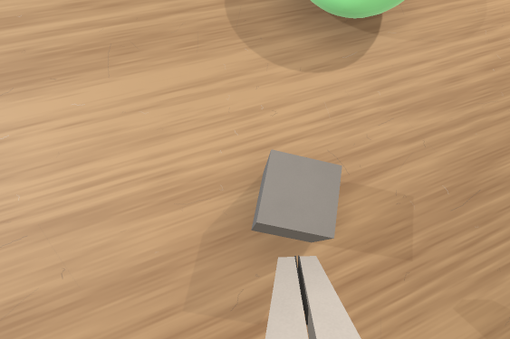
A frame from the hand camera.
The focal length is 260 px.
left or right from the jaws to the spot at (64,155):
left
claw alignment to the block at (298,198) (centimeters):
0.6 right; 0.6 up
tool tip to the spot at (77,70) (centimeters):
24.2
remaining fingertip advance to the block at (298,198) (centimeters):
5.5
